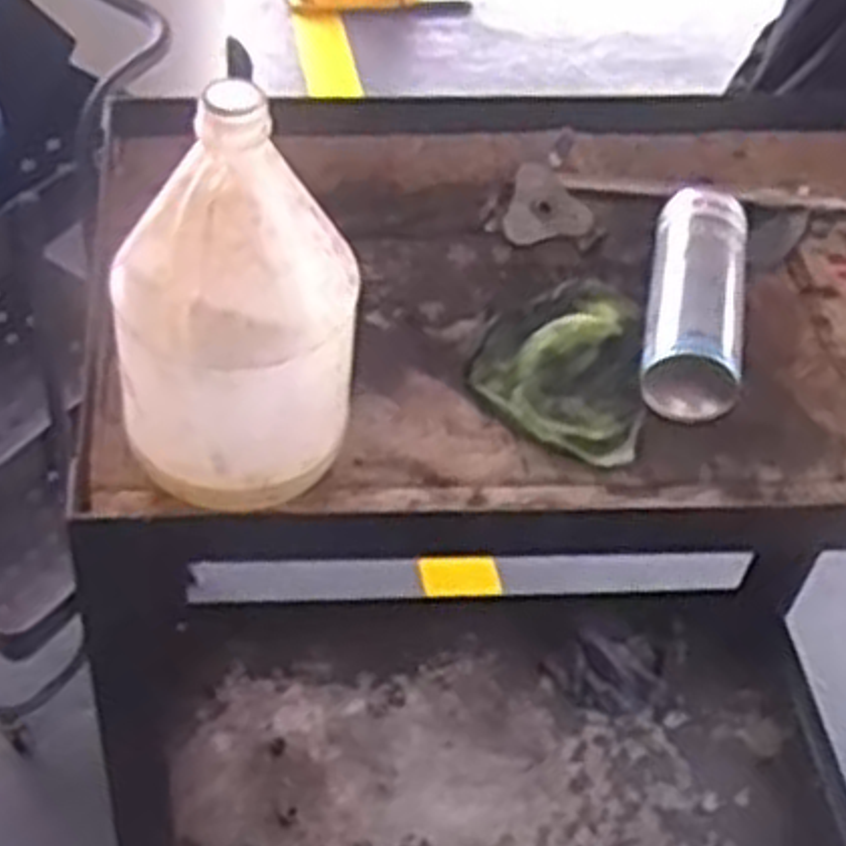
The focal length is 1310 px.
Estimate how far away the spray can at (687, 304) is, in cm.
96.8
